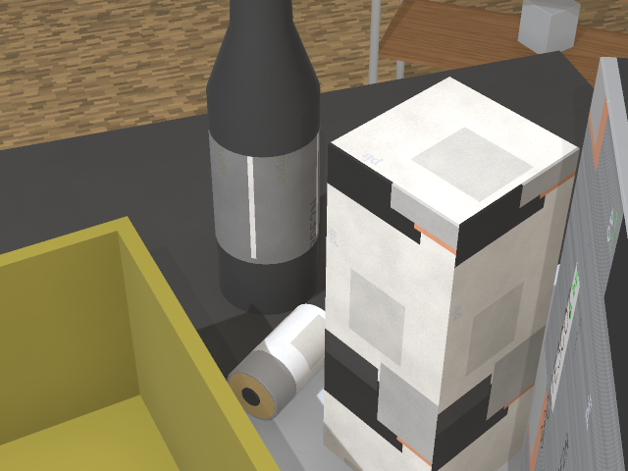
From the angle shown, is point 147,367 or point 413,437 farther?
point 147,367

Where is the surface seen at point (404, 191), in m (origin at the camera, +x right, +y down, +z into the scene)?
(0.035, -0.017, 0.454)

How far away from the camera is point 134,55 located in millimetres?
2528

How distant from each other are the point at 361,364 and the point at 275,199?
124 millimetres

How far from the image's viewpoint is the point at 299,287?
2.212 feet

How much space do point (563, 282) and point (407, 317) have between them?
0.077 metres

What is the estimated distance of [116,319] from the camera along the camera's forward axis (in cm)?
58.7

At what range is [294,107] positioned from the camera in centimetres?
59.2

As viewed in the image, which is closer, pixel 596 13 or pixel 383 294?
pixel 383 294

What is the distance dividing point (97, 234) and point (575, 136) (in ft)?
1.293

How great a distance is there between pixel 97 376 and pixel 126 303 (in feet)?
0.158

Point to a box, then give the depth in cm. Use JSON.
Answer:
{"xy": [439, 281], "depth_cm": 46.3}

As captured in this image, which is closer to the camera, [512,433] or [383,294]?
[383,294]

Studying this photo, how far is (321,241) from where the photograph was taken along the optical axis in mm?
728

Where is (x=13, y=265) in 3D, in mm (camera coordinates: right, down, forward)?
(-138, 14, 536)

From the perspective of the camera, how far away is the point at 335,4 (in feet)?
8.850

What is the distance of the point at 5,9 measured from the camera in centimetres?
267.3

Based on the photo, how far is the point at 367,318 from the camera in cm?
51.6
